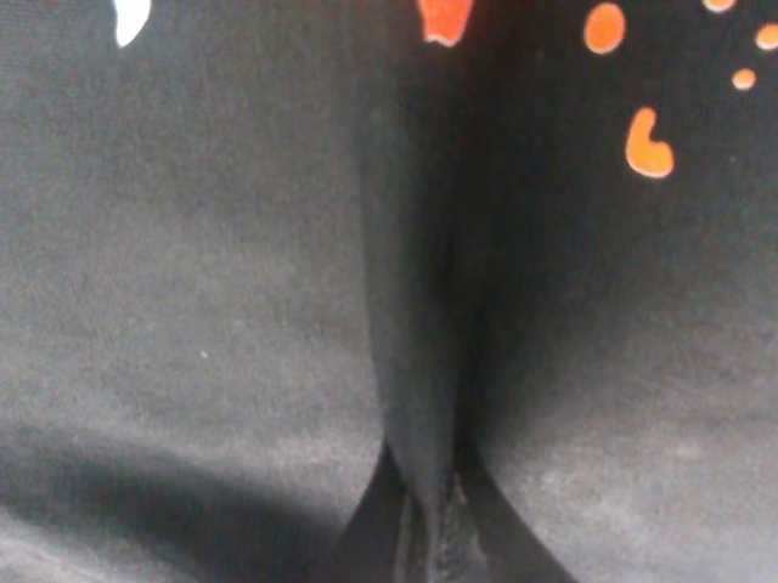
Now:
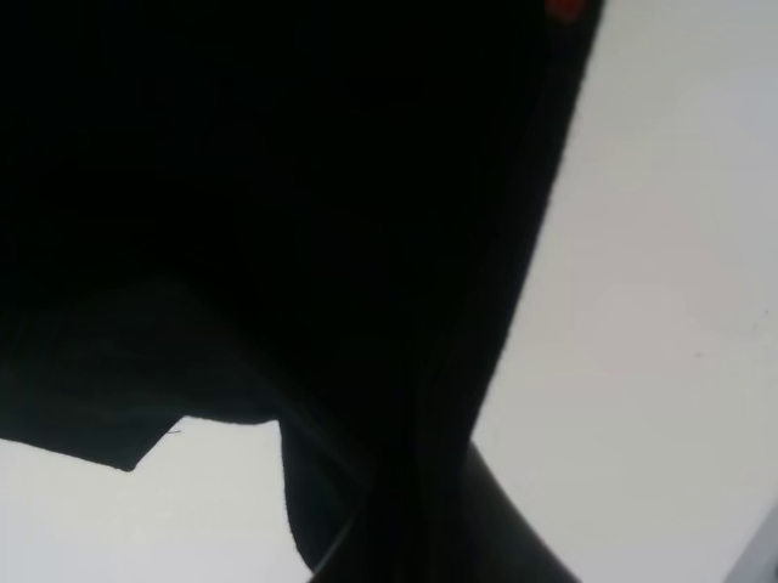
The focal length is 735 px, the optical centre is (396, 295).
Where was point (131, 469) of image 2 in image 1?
out of view
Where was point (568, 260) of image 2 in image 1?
out of view
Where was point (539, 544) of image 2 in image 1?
on the gripper
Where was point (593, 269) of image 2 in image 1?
out of view
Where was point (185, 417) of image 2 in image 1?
out of view
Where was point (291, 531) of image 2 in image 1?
out of view
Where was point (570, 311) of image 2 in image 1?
out of view
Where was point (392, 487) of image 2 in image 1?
on the gripper
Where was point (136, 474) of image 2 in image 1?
out of view
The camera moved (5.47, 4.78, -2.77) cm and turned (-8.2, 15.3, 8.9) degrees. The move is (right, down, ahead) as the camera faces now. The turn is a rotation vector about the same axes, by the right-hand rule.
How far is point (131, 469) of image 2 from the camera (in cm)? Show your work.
Match in image 1: out of view, so can't triangulate
Depth ≈ 22.4 cm
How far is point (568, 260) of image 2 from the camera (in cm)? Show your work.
Match in image 1: out of view, so can't triangulate
Depth ≈ 21.0 cm
